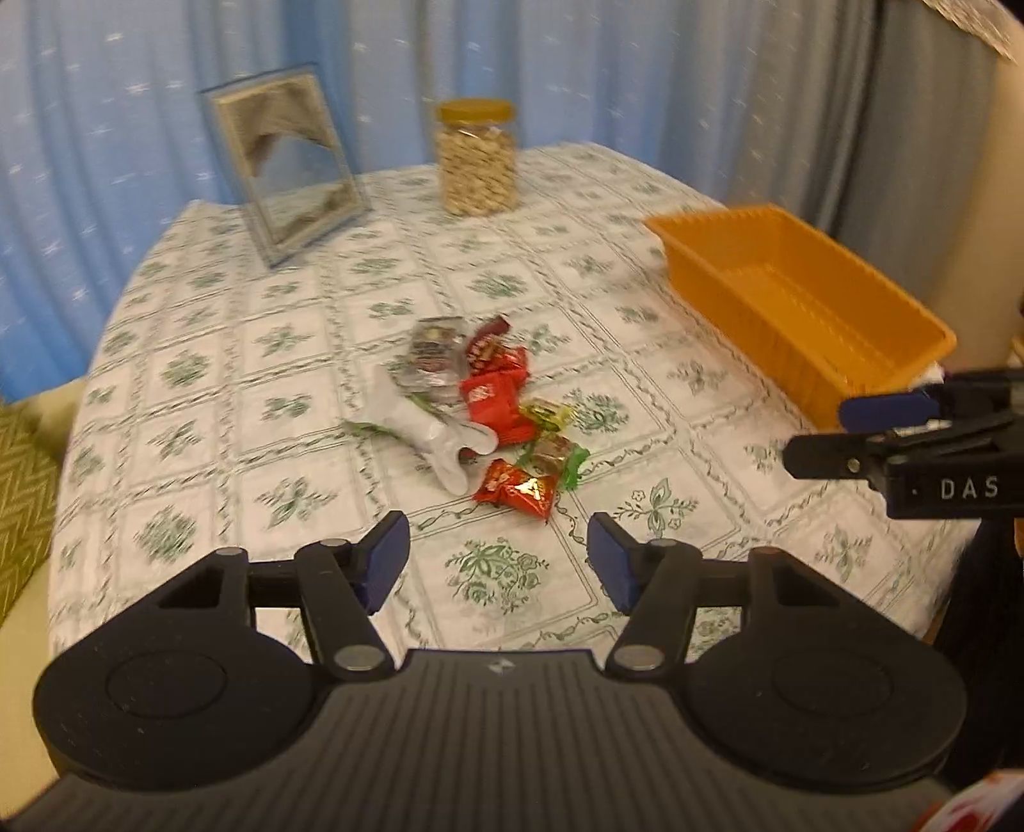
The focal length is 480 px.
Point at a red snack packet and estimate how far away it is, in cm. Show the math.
Position in the image: (506, 484)
Edge pixels: (484, 478), (554, 498)
Apparent span = √((554 − 484)² + (498 − 478)²) = 73 px
Physical span ≈ 4.3 cm
Depth = focal length × physical span ÷ apparent span = 480 × 4.3 ÷ 73 = 28.3 cm
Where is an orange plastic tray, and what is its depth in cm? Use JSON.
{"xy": [819, 319], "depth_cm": 41.0}
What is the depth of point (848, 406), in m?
0.195
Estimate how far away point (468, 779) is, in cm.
4.0
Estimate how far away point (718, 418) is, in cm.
32.0
